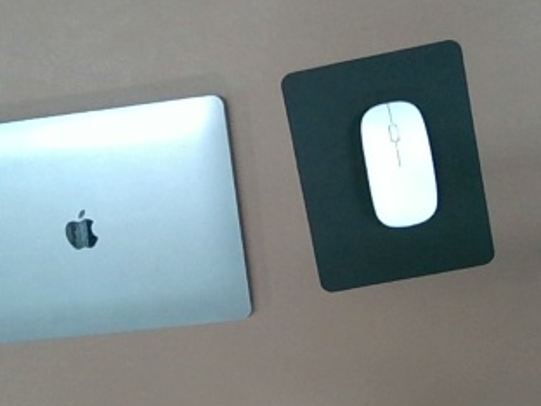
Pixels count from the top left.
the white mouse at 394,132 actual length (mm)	111
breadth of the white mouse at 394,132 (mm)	58
